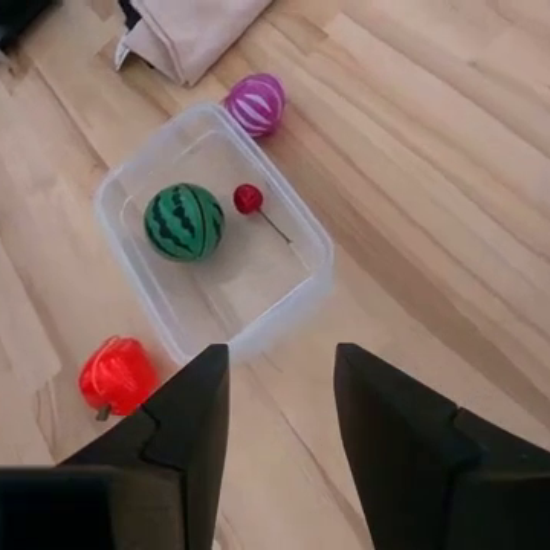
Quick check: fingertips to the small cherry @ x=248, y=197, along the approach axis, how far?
Around 0.301 m.
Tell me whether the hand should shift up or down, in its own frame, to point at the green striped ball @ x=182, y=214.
Down.
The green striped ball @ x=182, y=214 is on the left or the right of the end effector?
Left.
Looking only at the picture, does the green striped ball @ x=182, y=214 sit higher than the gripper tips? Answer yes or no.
Yes.
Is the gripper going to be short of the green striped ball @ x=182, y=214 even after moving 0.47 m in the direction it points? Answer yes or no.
No.
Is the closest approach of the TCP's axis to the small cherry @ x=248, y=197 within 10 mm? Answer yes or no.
No.
